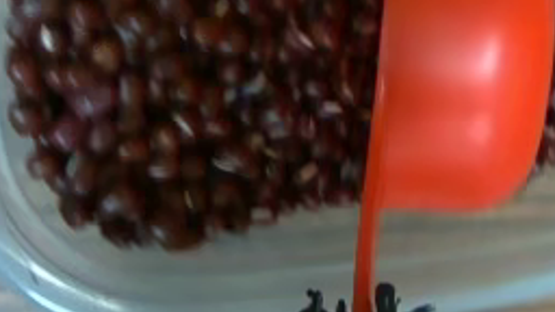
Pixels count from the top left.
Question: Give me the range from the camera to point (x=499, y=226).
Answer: About 223mm.

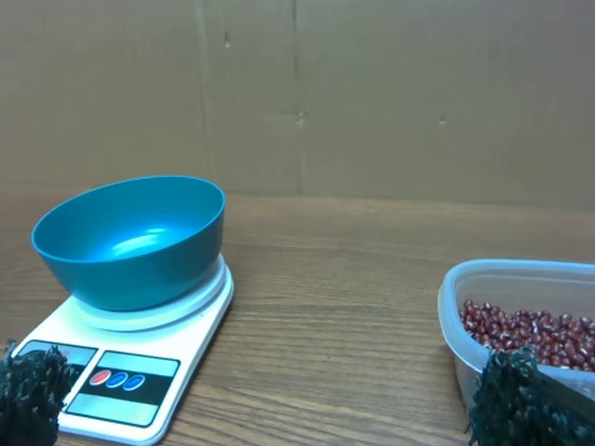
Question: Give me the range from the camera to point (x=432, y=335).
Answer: About 367mm.

